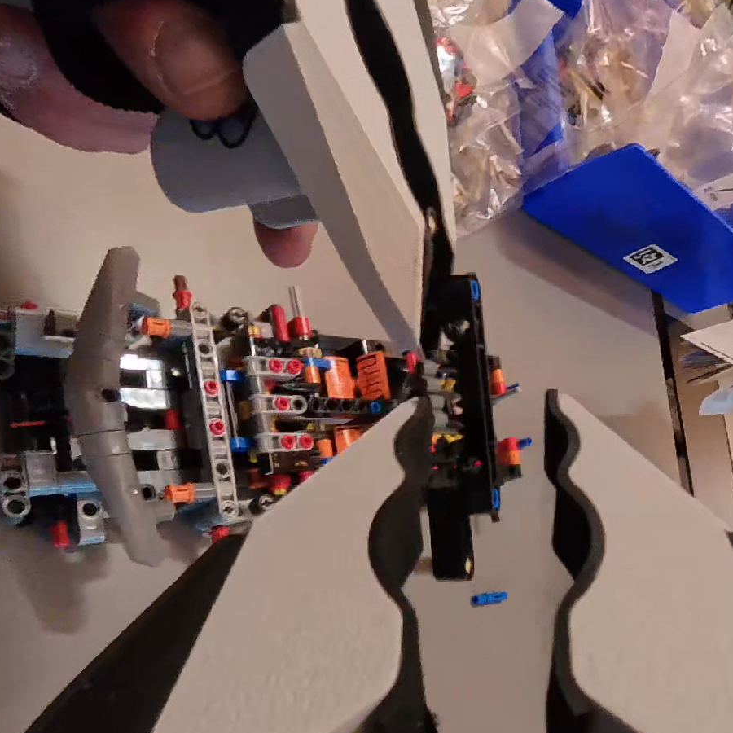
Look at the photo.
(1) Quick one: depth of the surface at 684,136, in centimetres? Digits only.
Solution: 47.6
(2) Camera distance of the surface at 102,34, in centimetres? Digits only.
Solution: 15.7
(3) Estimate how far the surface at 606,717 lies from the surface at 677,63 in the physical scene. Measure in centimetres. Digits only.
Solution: 63.8
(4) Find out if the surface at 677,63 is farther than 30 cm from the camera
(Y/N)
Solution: Y.
